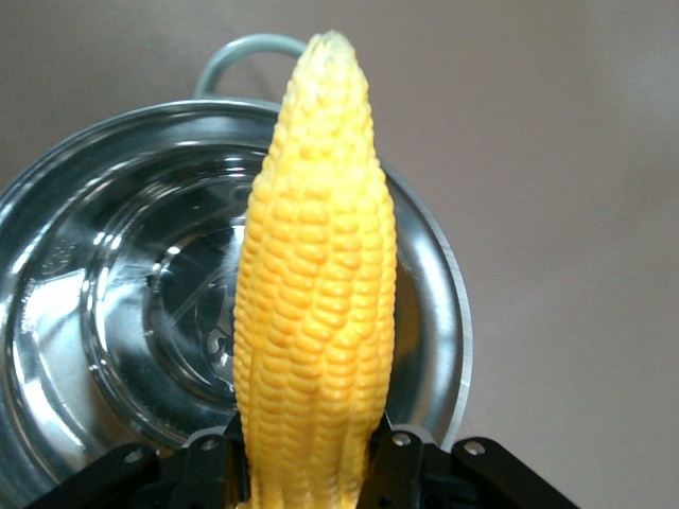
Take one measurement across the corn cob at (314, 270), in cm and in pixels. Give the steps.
Actual size ≈ 4.2 cm
Edges: (240, 268), (396, 273)
Apparent size = √((396 − 240)² + (273 − 268)²) = 156 px
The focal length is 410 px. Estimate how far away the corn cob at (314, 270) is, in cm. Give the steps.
Depth = focal length × actual size ÷ apparent size = 410 × 4.2 ÷ 156 = 11.0 cm
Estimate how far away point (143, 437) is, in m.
0.231
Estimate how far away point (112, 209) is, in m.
0.212
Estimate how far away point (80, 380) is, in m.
0.210
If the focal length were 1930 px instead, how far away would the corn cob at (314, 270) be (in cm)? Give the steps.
Depth = focal length × actual size ÷ apparent size = 1930 × 4.2 ÷ 156 = 52.0 cm
